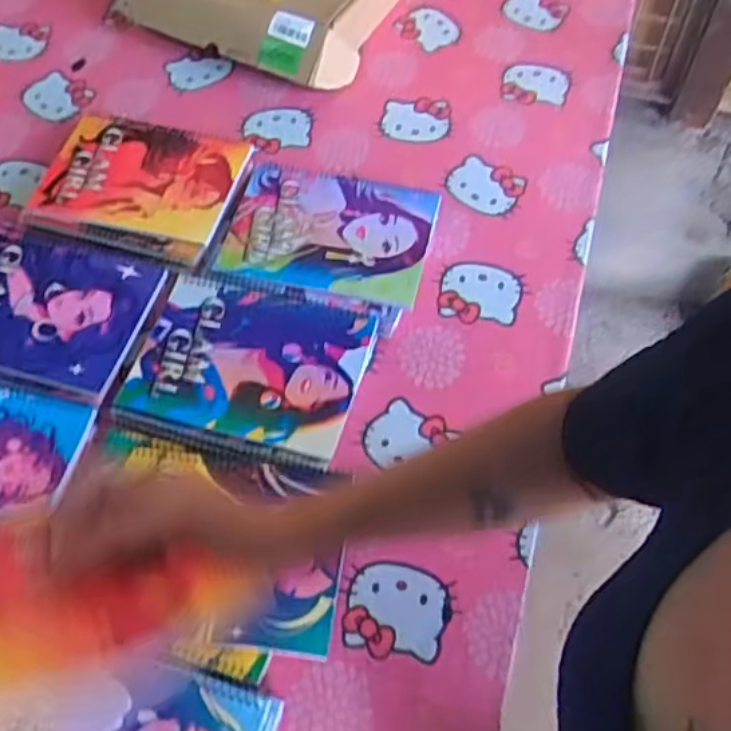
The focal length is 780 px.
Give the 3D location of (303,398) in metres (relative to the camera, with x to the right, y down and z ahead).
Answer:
(-0.055, 0.029, 0.687)

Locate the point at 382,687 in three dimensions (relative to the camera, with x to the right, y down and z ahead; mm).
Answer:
(13, 241, 584)

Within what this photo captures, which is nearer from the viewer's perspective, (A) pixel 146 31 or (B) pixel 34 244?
(B) pixel 34 244

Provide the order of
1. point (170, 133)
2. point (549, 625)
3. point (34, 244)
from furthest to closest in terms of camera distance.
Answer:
point (549, 625) → point (170, 133) → point (34, 244)

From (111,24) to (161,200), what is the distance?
36.0cm

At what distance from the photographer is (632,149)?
5.312ft

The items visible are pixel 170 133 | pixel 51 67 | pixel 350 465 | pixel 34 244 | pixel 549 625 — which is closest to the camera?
pixel 350 465

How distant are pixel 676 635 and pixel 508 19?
0.962m

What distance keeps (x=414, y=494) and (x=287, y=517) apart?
0.285 ft

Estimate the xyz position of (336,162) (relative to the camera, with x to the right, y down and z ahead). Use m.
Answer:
(-0.032, -0.227, 0.878)

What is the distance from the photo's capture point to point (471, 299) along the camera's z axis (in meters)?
0.780

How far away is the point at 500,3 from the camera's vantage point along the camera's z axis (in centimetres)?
107.4

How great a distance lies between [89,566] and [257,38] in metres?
0.741

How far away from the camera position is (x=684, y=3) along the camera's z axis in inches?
56.22

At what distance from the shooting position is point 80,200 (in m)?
0.819

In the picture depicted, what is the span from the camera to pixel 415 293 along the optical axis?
74.8 centimetres

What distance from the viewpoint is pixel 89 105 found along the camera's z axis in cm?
94.5

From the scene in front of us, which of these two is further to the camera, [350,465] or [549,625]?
[549,625]

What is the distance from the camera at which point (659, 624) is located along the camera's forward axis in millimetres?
289

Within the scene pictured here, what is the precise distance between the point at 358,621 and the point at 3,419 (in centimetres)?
35.0

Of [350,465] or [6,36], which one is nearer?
[350,465]

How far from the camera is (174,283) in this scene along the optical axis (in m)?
0.764

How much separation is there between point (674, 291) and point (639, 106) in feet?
1.668
